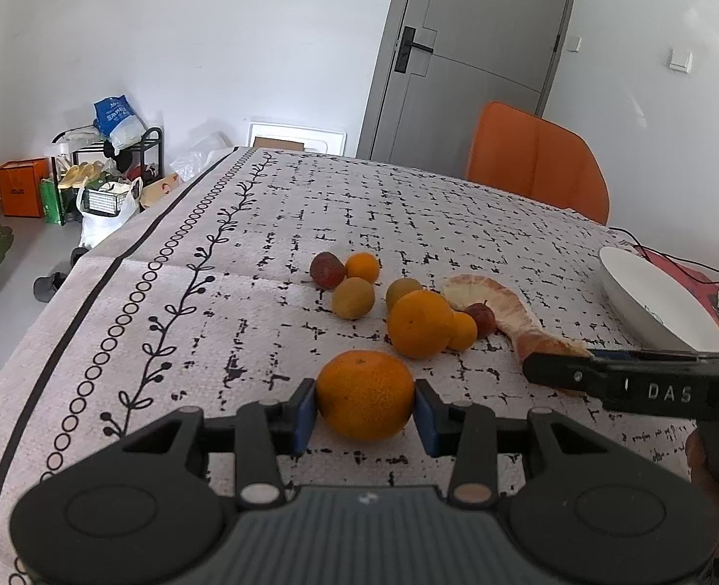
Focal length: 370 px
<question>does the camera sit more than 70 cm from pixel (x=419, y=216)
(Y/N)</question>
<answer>N</answer>
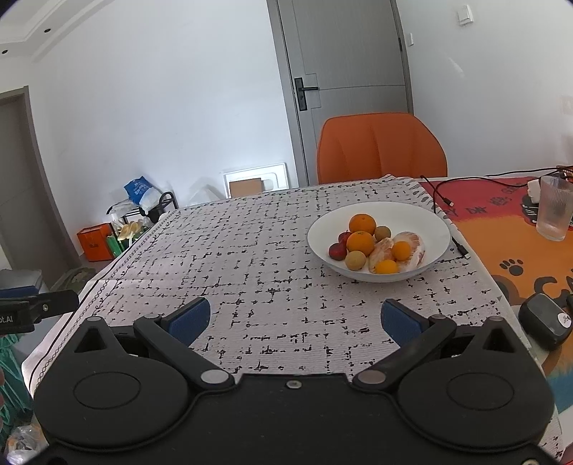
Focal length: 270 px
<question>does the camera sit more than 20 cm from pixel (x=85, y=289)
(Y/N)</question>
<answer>Y</answer>
